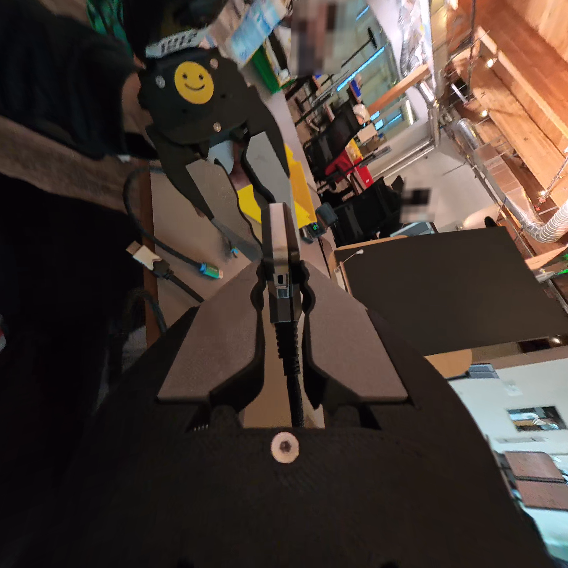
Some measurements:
| the spot at (470,78) distance from viewpoint | 474.2 cm. |
| distance from camera to the spot at (560,331) | 50.8 cm. |
| nearer the camera, the spot at (202,222) or the spot at (511,476) | The spot at (202,222). |
